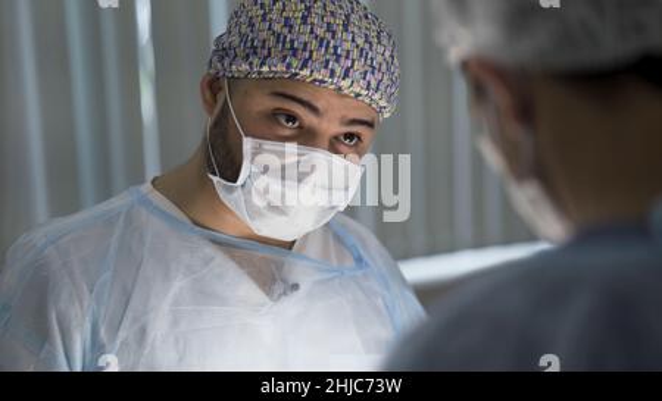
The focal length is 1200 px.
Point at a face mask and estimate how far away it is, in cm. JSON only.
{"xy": [286, 185], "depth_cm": 107.2}
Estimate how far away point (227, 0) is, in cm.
136.4
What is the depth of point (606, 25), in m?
0.72
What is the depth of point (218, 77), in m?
1.10
